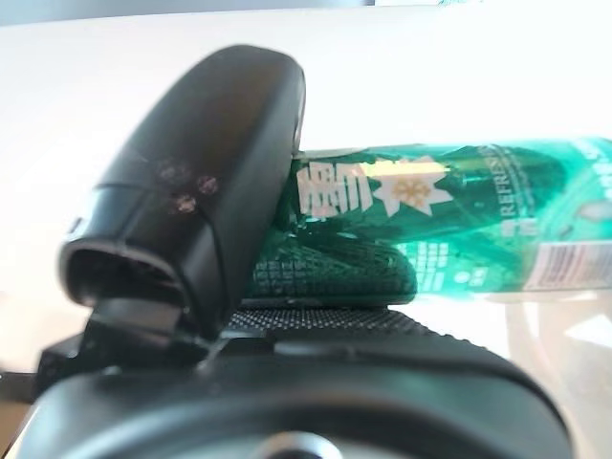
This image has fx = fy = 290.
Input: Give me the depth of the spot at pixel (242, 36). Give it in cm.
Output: It's roughly 25.5 centimeters from the lens.
